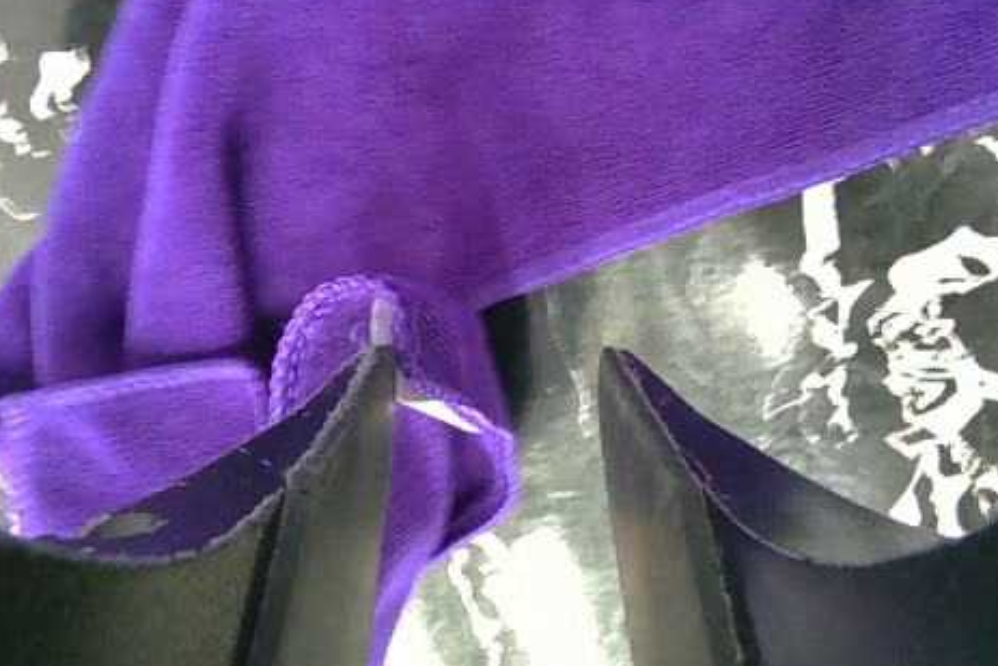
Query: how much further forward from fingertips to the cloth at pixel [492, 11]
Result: Looks like 6.8 cm.
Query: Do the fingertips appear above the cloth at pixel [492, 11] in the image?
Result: No.
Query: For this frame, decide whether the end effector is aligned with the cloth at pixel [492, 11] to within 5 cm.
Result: Yes
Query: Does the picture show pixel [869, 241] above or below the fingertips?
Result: In the picture, pixel [869, 241] is above the fingertips.
